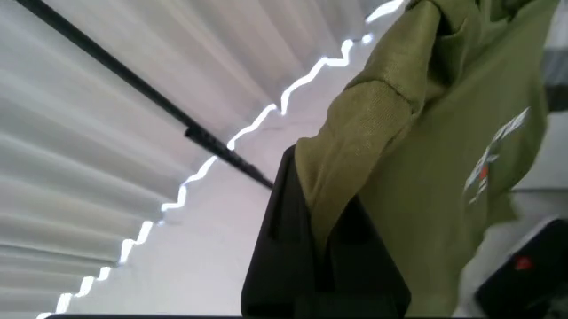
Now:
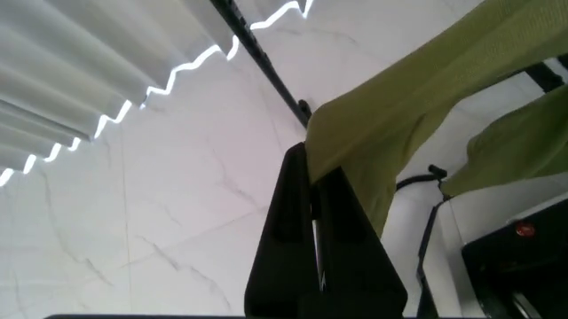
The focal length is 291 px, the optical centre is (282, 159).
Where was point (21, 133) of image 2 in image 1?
[55, 275]
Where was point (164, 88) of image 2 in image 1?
[176, 201]
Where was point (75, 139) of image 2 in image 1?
[103, 268]
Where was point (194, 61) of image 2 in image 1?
[198, 172]
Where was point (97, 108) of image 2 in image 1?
[119, 234]
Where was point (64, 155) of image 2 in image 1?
[97, 286]
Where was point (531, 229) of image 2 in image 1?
[527, 261]
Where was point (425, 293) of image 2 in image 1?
out of view
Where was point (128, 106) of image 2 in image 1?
[149, 226]
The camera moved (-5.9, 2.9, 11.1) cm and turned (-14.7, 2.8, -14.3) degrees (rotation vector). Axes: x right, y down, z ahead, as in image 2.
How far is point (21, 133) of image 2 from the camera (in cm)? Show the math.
Match in image 1: (55, 275)
Lens distortion: small
Corrected for the turn = (55, 275) rotated by (14.7, -2.8, 14.3) degrees = (29, 139)
Parallax in x = 29 - 21 = 8 px, too small to triangulate
Depth by eye ≈ 143.5 cm
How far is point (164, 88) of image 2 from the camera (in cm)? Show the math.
Match in image 1: (176, 201)
Lens distortion: small
Corrected for the turn = (176, 201) rotated by (14.7, -2.8, 14.3) degrees = (161, 97)
Parallax in y = 97 - 88 = 9 px, too small to triangulate
Depth by eye ≈ 146.9 cm
